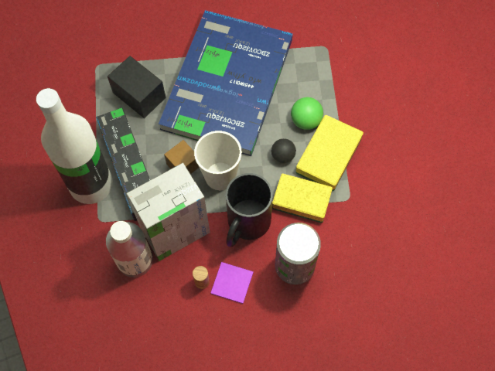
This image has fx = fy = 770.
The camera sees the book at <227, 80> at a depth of 1.38 m.
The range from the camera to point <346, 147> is 1.32 m.
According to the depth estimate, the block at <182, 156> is 1.30 m from the camera.
